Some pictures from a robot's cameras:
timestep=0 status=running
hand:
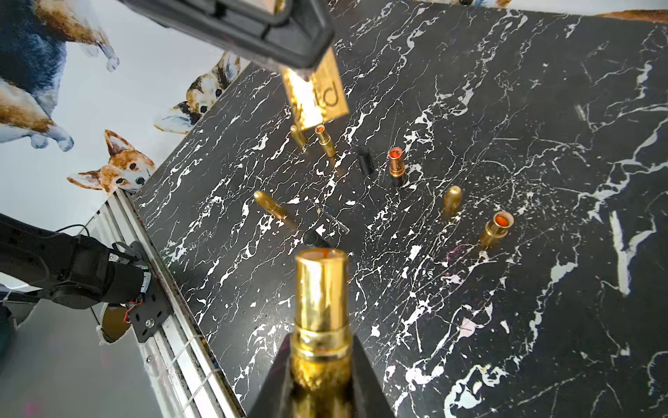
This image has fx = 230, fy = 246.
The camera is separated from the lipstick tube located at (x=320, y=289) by 67mm.
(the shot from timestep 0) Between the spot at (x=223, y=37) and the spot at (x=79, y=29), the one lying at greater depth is the spot at (x=79, y=29).
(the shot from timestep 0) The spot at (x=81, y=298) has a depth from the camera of 337mm.
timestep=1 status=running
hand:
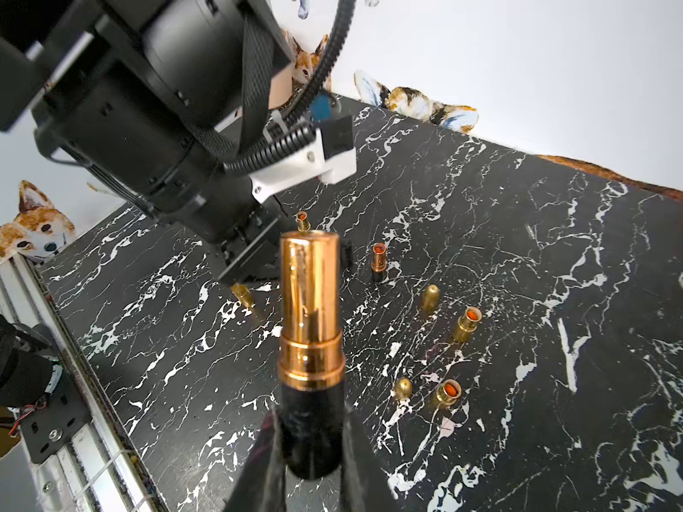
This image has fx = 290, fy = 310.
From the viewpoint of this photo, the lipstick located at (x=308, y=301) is 69mm away.
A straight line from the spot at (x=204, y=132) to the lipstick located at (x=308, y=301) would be 121mm long.
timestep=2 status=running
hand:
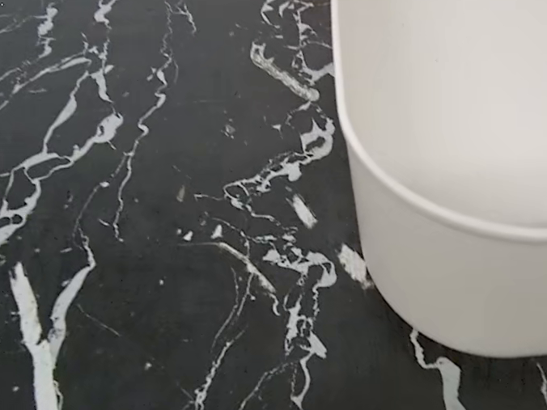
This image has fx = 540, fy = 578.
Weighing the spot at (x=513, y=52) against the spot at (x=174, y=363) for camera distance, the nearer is the spot at (x=174, y=363).
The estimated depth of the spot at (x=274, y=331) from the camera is 199mm.
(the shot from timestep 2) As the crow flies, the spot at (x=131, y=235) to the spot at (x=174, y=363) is 63mm.
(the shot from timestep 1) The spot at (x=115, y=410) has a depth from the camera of 344mm.
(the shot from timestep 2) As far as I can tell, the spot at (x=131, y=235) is 241mm from the camera.
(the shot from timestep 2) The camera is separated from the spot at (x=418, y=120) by 255mm.
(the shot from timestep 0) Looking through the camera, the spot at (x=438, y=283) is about 277mm away.
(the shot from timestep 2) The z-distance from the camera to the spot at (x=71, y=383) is 201mm.
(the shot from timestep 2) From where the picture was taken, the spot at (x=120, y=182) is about 263mm away.
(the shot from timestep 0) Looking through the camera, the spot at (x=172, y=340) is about 377mm away.
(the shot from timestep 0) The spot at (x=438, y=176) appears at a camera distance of 326mm.
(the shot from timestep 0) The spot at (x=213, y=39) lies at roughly 67mm from the camera.
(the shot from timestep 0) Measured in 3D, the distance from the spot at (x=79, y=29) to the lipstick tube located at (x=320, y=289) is 696mm.
